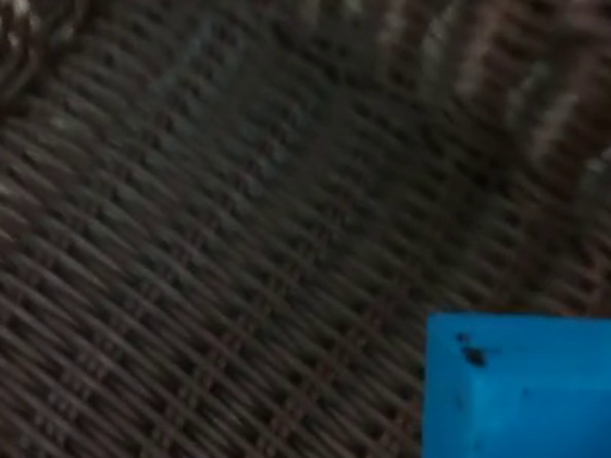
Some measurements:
Query: Say whether pixel x=311, y=178 is located less than 0.12 meters from the camera that shot this.
Result: No.
Query: how far away is pixel x=215, y=276 from the camera in this shot
Result: About 0.223 meters from the camera.
Query: How much distance lies between pixel x=583, y=243 and pixel x=311, y=178, point to point?
Result: About 0.067 meters apart.
Query: What's the depth to pixel x=477, y=178?
Result: 0.236 meters.
